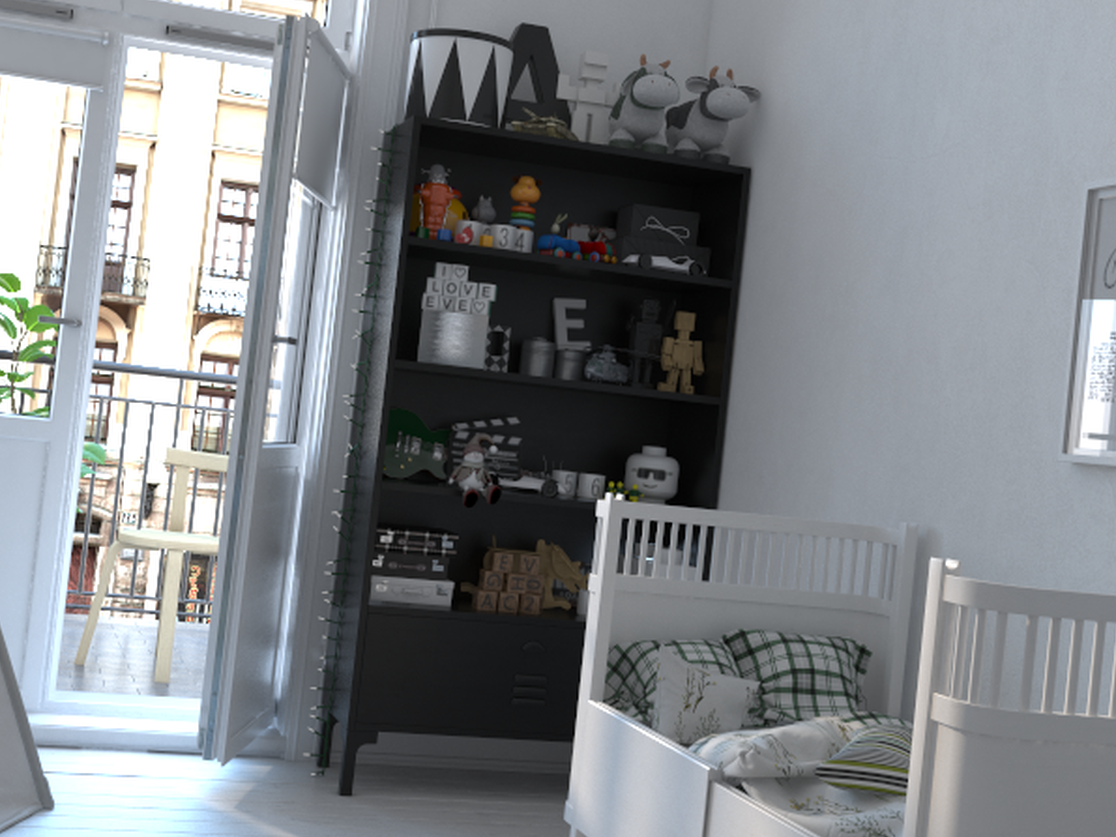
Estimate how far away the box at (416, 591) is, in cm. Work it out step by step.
Edges: (369, 589), (452, 595)
Actual size ≈ 21.5 cm
Size in pixels = √((452 - 369)² + (595 - 589)²) = 83 px
Focal length ≈ 1660 px
Depth = focal length × actual size / size in pixels = 1660 × 21.5 / 83 = 430.0 cm
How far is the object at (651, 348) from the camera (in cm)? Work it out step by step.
Edges: (655, 298), (634, 385)
Actual size ≈ 23.9 cm
Size in pixels = √((655 - 634)² + (385 - 298)²) = 89 px
Depth = focal length × actual size / size in pixels = 1660 × 23.9 / 89 = 445.8 cm
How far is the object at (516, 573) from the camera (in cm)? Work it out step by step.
Edges: (460, 587), (585, 572)
Actual size ≈ 33.5 cm
Size in pixels = √((585 - 460)² + (587 - 572)²) = 126 px
Depth = focal length × actual size / size in pixels = 1660 × 33.5 / 126 = 441.3 cm
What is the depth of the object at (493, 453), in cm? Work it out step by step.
Edges: (448, 445), (521, 445)
Actual size ≈ 19.4 cm
Size in pixels = 521 - 448 = 73 px
Depth = focal length × actual size / size in pixels = 1660 × 19.4 / 73 = 441.2 cm
